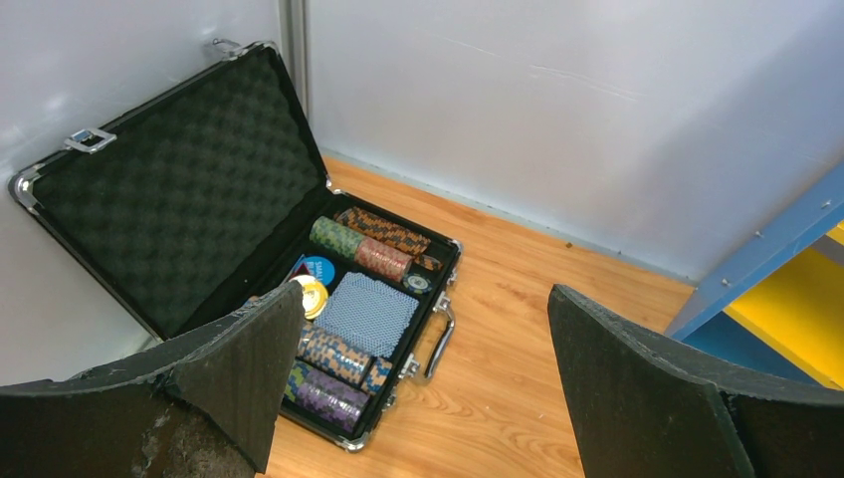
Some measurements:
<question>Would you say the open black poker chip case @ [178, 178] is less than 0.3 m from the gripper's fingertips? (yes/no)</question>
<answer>no</answer>
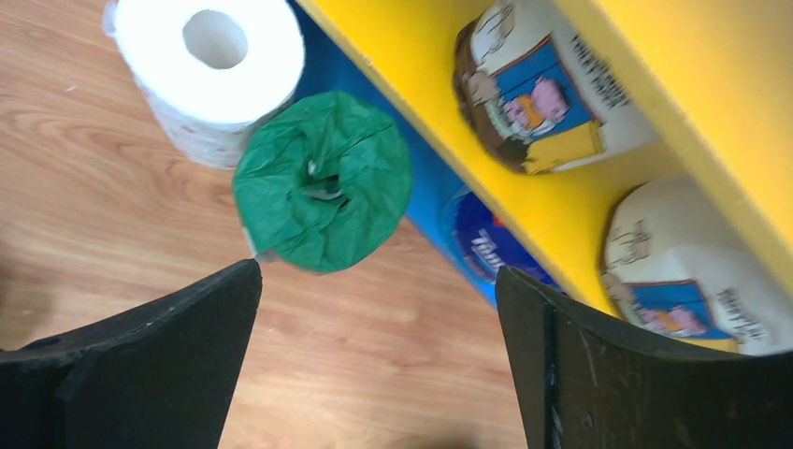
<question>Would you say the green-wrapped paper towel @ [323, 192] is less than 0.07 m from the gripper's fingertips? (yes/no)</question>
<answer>no</answer>
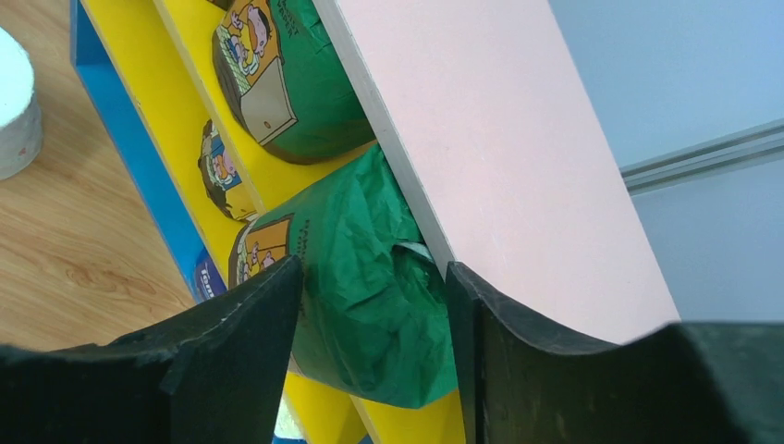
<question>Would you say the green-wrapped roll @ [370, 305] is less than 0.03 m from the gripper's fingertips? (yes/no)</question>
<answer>yes</answer>
